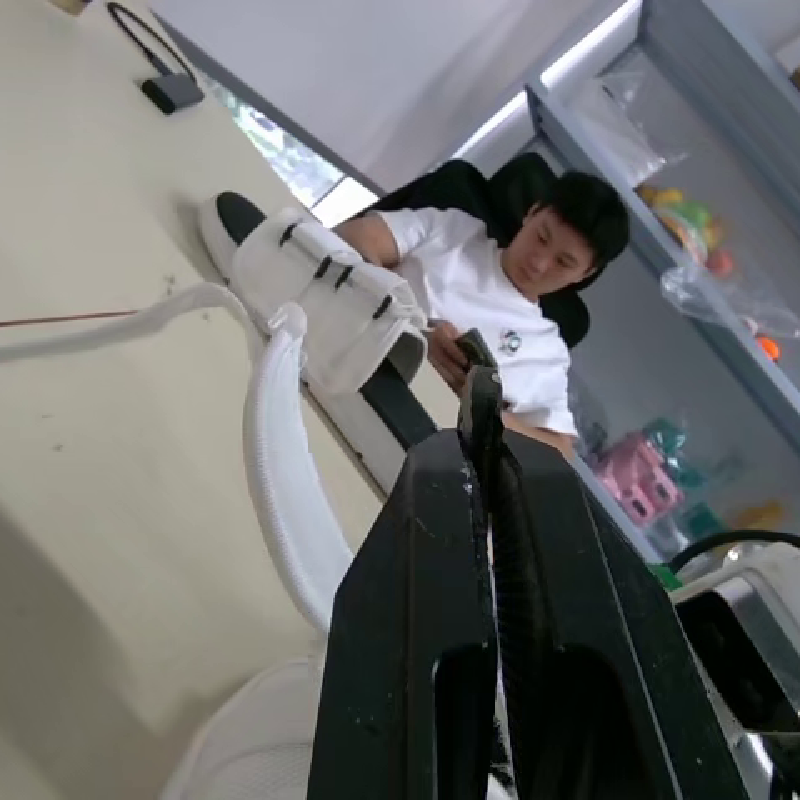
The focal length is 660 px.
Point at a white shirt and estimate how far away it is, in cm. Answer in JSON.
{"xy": [450, 259], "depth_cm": 122.2}
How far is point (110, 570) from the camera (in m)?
0.183
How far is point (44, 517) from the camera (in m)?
0.177
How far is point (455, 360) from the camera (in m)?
0.991
